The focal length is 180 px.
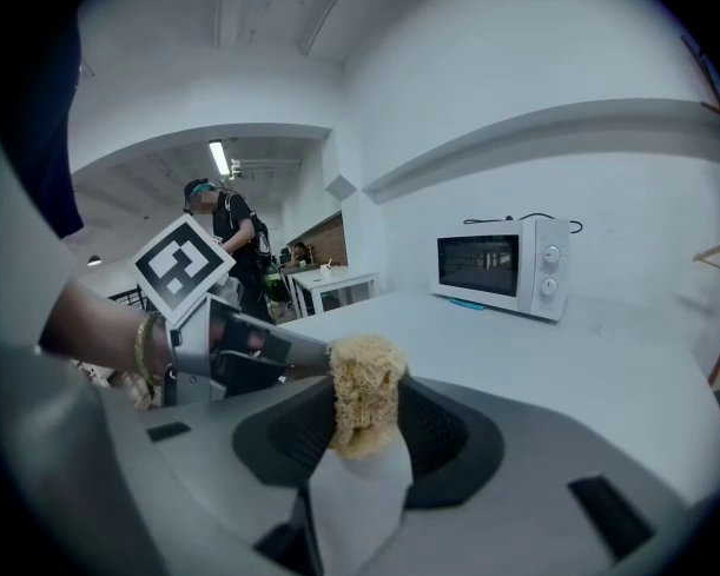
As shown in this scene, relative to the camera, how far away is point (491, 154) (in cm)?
65.3

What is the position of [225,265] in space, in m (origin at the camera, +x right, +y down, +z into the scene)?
(-0.097, -0.016, 0.111)

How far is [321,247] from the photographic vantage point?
3204 mm

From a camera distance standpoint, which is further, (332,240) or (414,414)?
(332,240)

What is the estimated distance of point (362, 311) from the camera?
0.599 metres

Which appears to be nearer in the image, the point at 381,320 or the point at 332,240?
the point at 381,320

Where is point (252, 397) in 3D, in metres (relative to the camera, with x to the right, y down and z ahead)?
(-0.048, 0.049, 0.065)

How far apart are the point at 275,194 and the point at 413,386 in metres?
6.384

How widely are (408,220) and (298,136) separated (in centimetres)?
138.0

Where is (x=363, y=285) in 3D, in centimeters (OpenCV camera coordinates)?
(3.5, -2.3, 175.1)

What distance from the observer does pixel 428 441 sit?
6.6 cm

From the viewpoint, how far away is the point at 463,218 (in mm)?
907

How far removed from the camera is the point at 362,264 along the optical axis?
5.488 ft

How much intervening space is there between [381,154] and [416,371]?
1454 mm

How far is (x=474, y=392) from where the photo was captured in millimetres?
66

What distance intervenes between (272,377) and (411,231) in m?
1.340

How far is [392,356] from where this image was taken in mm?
97

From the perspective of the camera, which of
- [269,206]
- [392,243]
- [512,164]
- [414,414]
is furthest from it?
[269,206]

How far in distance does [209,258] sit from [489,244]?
57.0 centimetres

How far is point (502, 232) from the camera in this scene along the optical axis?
0.379 metres

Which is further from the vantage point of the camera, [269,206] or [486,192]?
[269,206]

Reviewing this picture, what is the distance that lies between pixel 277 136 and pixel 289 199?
130.24 inches

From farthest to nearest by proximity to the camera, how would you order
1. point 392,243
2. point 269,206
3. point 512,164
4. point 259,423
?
point 269,206 > point 392,243 > point 512,164 > point 259,423
